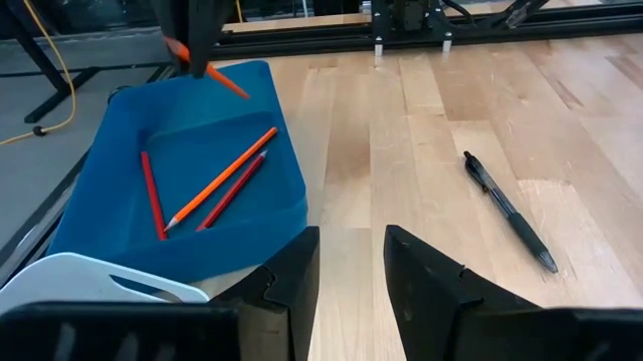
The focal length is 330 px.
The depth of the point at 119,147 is 34.9 cm.
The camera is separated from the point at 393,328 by 23.0 cm.
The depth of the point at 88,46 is 294.2 cm.
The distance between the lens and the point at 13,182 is 171.1 cm.
